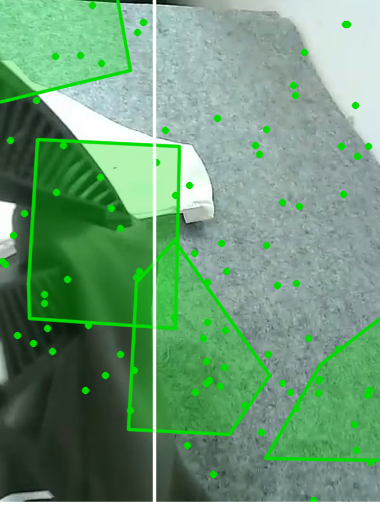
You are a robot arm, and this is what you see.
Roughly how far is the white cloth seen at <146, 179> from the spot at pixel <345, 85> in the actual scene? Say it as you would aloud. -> Twenty-seven centimetres.
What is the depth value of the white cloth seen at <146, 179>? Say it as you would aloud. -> Twenty-nine centimetres.
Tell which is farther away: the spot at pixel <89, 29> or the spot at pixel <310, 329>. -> The spot at pixel <89, 29>.
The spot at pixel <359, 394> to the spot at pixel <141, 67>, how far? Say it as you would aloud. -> Thirty-three centimetres.
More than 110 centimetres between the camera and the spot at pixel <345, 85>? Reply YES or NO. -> NO.
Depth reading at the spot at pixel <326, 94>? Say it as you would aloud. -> Forty-five centimetres.
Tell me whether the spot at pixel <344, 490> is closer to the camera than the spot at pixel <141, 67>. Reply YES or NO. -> YES.
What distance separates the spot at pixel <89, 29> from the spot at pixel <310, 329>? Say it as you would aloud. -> Thirty-four centimetres.
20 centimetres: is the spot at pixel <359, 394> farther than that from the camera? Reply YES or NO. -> YES.
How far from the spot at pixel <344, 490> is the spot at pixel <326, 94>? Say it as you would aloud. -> Thirty-six centimetres.
